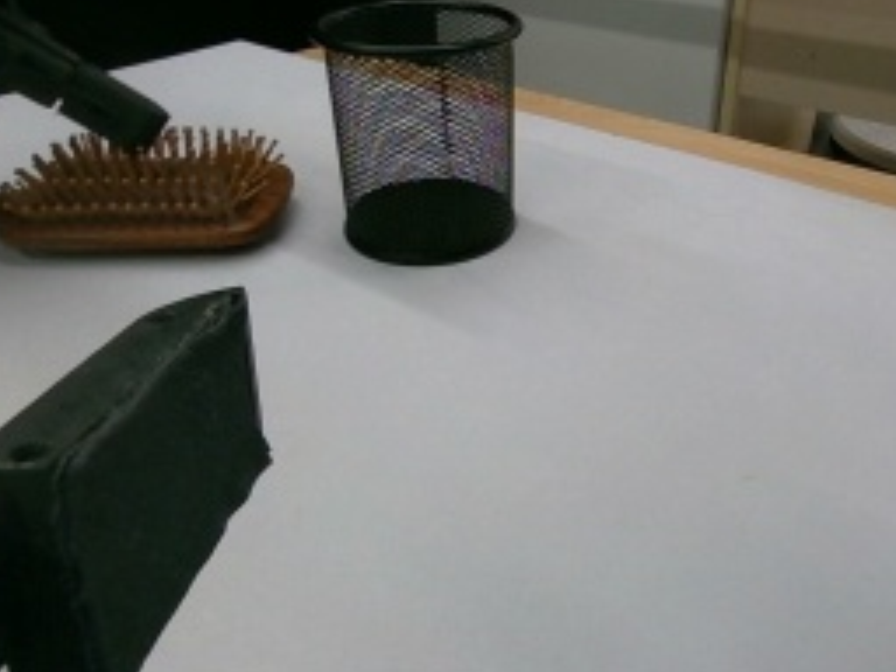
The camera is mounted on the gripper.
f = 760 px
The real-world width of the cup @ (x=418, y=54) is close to 7.5 cm.
